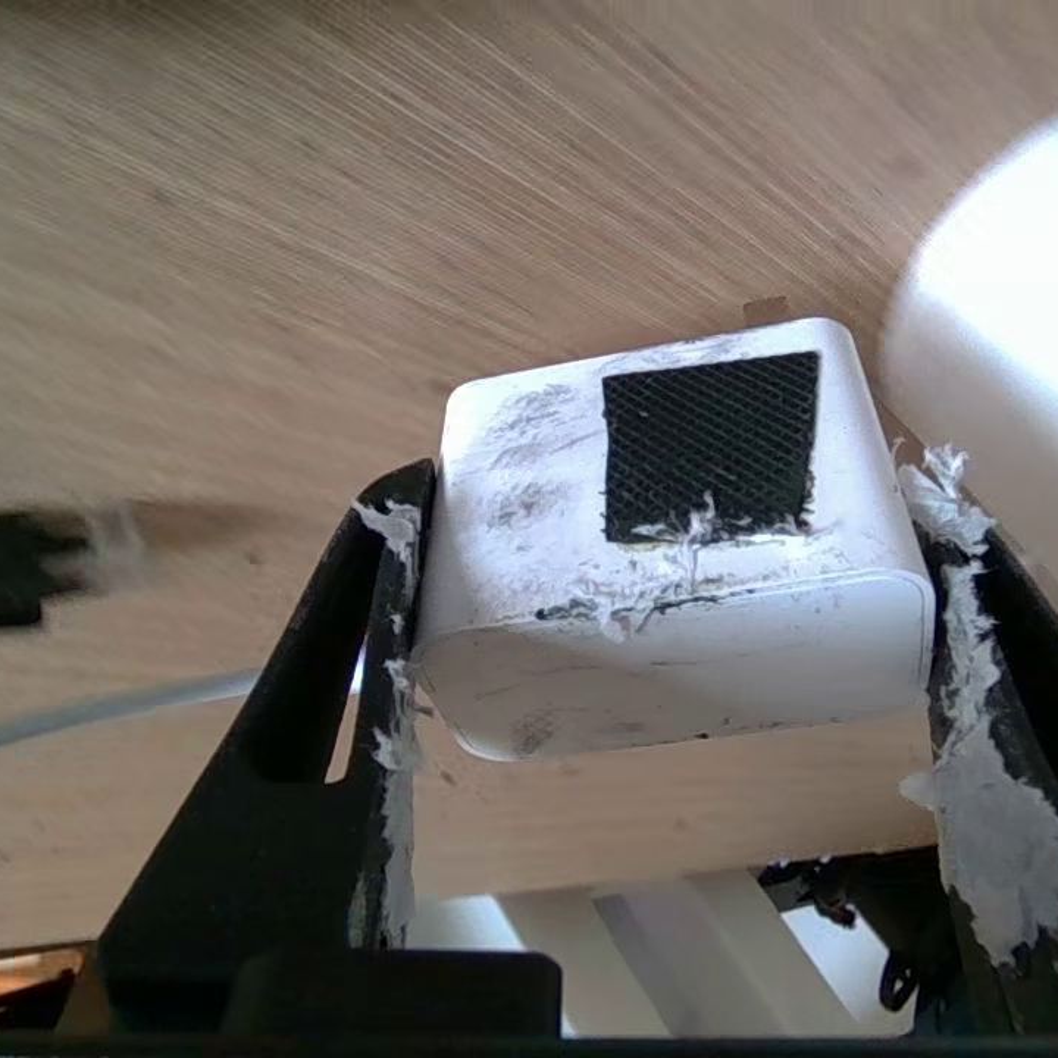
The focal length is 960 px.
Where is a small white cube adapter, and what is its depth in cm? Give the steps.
Location: (679, 585)
Edges: (422, 593), (904, 505)
Span in pixels = sqrt((904 - 422)**2 + (593 - 505)**2) = 490 px
Real span ~ 5.7 cm
Depth = focal length * real span / span in pixels = 960 * 5.7 / 490 = 11.2 cm
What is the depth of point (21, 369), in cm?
12.0
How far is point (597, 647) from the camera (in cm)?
11.0
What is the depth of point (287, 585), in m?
0.168
